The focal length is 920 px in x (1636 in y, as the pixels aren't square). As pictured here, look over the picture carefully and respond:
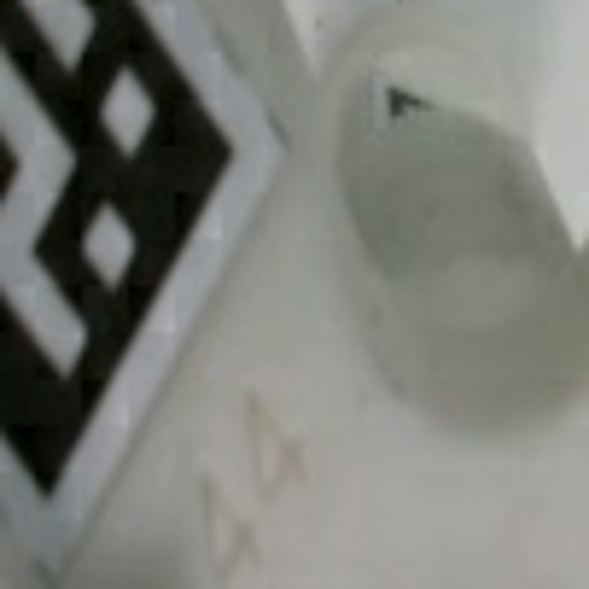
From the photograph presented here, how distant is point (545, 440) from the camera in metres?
0.067

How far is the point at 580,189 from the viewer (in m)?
0.178

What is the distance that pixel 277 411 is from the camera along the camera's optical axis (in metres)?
0.067

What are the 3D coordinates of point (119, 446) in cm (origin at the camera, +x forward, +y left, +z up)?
(6.8, 1.2, -0.6)

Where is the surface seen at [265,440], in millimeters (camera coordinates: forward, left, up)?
(68, 2, -6)

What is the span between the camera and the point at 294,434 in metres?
0.068

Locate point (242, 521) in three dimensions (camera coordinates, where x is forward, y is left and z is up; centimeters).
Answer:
(7.0, 0.4, -0.9)

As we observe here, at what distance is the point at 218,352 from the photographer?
6.6 cm

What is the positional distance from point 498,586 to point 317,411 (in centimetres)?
1.6

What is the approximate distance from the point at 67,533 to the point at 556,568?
36 millimetres

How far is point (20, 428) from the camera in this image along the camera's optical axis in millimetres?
68

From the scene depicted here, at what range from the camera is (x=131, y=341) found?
0.217 ft

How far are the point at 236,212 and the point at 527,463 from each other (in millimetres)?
24

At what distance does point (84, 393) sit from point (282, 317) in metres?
0.014

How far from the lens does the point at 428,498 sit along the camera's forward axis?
68mm

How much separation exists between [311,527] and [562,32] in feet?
0.399

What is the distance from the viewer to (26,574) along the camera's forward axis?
7.1 cm

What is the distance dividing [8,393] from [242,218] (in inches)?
0.69
